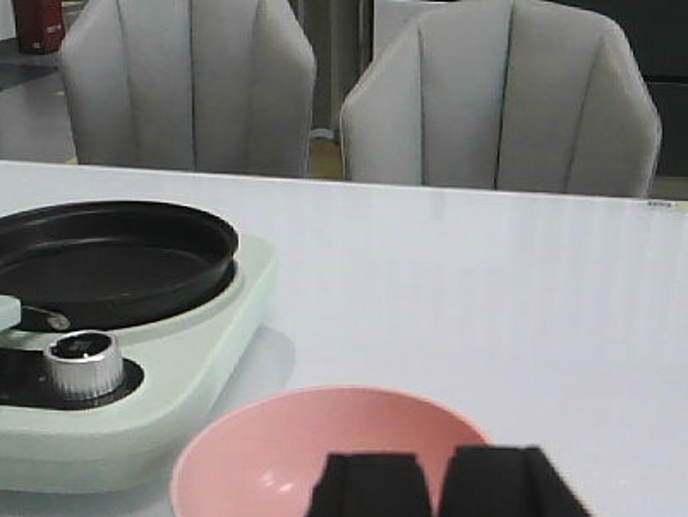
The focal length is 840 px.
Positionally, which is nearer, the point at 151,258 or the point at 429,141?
the point at 151,258

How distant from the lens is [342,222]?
0.801 m

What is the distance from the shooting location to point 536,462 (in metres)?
0.105

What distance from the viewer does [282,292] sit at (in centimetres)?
64.7

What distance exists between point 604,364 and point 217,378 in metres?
0.261

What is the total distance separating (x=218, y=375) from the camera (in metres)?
0.437

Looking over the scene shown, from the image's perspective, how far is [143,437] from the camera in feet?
1.237

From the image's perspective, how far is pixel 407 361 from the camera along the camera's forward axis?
21.60 inches

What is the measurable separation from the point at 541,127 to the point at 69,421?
41.64 inches

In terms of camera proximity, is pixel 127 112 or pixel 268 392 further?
pixel 127 112

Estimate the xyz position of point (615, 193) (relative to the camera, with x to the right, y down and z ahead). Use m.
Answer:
(0.397, -0.096, 1.215)

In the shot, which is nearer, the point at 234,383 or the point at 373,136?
the point at 234,383

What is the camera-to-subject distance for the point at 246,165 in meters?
1.833

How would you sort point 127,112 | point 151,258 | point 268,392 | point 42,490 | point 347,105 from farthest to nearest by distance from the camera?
point 127,112 → point 347,105 → point 151,258 → point 268,392 → point 42,490

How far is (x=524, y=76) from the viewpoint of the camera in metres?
1.317

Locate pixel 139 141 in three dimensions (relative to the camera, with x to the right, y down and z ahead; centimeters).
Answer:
(-41.8, -23.9, 179.8)

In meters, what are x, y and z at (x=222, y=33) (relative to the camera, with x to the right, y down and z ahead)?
(-0.247, -0.460, 1.780)

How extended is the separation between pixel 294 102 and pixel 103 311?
4.296 ft

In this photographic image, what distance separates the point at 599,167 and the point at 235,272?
2.807 ft

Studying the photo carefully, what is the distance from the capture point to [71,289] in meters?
0.513

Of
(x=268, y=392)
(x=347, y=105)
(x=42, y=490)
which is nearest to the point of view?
(x=42, y=490)

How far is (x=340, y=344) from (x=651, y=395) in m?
0.204

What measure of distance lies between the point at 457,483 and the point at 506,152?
127.6 centimetres
